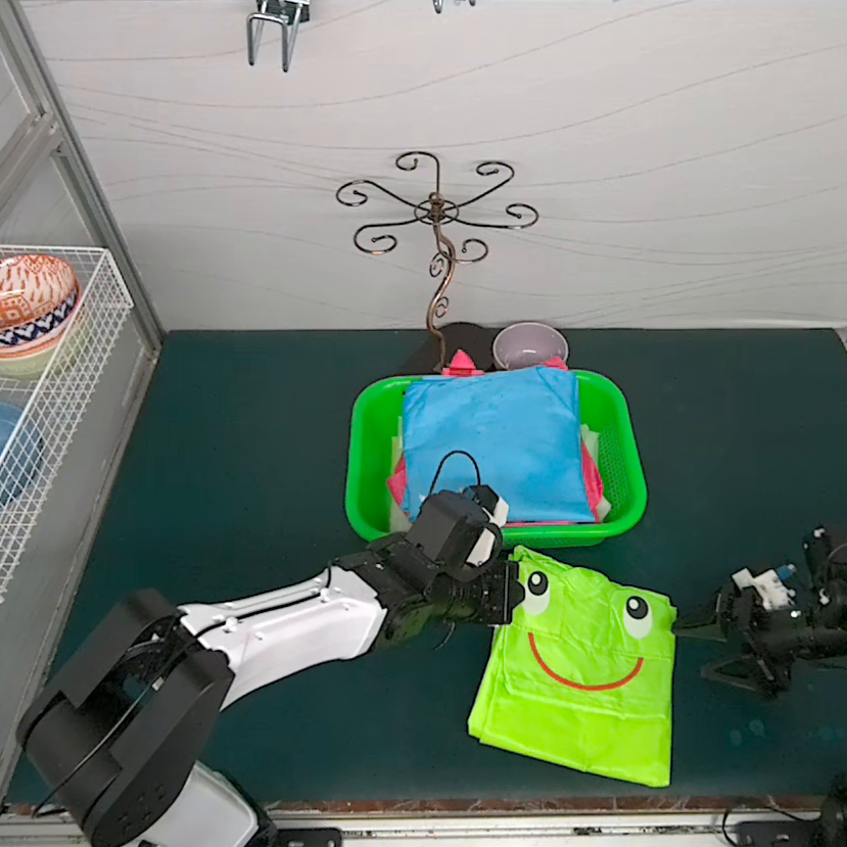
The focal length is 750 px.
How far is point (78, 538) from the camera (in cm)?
104.8
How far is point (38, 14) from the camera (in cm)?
87.0
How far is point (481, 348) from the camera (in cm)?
113.6
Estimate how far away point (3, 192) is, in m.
0.83
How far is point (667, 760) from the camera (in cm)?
81.2
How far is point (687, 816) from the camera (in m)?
0.79
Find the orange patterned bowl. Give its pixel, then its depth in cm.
(5, 307), 74.6 cm
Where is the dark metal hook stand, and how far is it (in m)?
(377, 237), 0.873 m
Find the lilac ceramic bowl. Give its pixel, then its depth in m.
(515, 345), 1.145 m
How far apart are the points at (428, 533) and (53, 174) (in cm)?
73.1
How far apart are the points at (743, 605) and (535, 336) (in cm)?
51.2
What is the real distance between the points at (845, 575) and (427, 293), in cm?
61.4
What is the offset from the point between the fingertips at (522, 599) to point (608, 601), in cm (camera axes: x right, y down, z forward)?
10.6, 1.1, 3.4
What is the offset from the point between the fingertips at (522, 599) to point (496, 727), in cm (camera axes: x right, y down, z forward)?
-3.2, 12.4, -6.0
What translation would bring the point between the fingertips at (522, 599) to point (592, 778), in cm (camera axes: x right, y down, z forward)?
7.2, 17.8, -6.1
